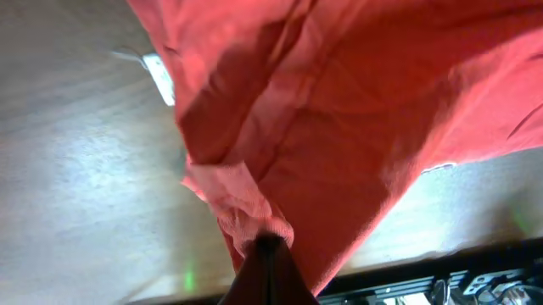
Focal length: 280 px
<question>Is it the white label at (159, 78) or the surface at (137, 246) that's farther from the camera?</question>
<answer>The surface at (137, 246)</answer>
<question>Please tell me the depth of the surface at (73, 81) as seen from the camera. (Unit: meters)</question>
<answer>0.160 meters</answer>
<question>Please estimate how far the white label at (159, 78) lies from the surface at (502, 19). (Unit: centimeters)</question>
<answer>19.9 centimeters</answer>
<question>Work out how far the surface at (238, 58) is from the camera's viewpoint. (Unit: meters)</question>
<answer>0.154 meters</answer>
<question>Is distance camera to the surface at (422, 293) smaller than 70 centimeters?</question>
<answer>Yes</answer>
